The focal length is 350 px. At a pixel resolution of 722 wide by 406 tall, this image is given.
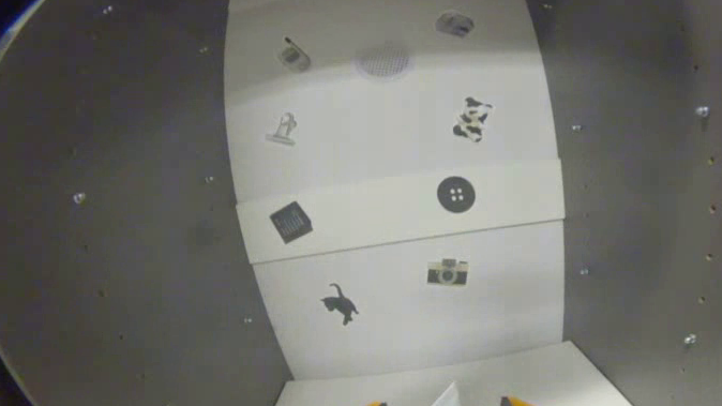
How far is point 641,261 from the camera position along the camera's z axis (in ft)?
0.628

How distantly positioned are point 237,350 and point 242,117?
0.908 ft

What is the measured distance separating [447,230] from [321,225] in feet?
0.420

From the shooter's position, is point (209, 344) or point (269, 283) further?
point (269, 283)

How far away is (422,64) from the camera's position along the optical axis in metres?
0.352

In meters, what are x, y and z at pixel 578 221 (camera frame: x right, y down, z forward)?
(0.208, 0.013, 0.292)

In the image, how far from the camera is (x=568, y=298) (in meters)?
0.318

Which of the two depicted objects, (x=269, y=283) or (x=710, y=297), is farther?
(x=269, y=283)

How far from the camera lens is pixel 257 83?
37.2cm

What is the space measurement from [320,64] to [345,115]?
0.257ft

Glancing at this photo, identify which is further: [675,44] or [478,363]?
[478,363]

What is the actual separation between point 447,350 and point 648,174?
0.290 metres

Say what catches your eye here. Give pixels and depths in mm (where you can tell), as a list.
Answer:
- white back panel [393, 125]: 355 mm
- white floor [565, 384]: 240 mm
- open cabinet [103, 221]

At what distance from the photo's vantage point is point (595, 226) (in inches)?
10.33

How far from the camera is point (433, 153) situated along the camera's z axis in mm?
349

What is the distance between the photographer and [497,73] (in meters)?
0.341

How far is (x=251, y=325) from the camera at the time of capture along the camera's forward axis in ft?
1.094

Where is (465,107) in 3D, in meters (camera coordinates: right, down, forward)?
(0.102, -0.118, 0.346)
